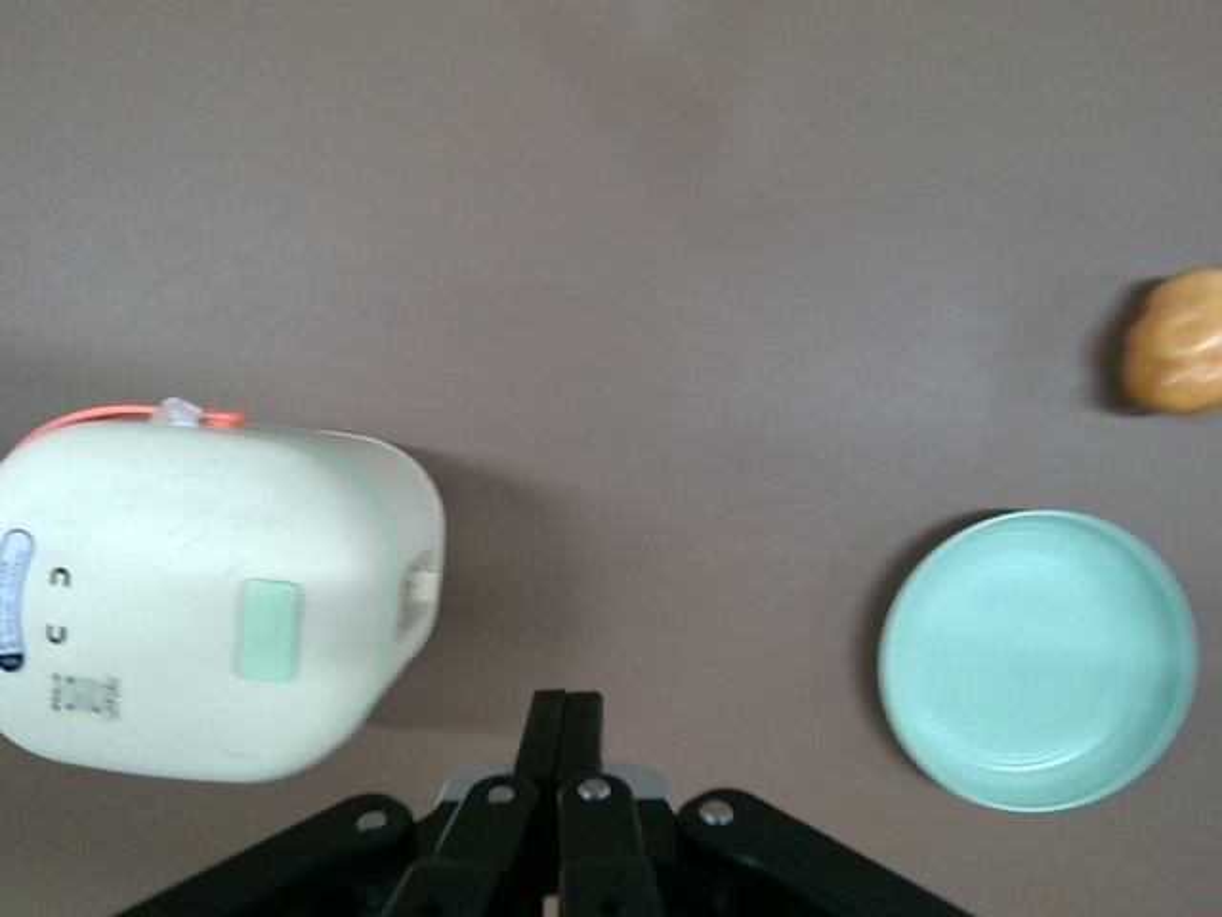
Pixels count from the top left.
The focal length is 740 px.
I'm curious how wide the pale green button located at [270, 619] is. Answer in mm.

25 mm

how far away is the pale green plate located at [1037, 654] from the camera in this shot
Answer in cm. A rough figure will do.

48 cm

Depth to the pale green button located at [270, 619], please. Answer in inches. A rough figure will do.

12 in

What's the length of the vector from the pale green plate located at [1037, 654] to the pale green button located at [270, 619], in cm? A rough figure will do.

46 cm

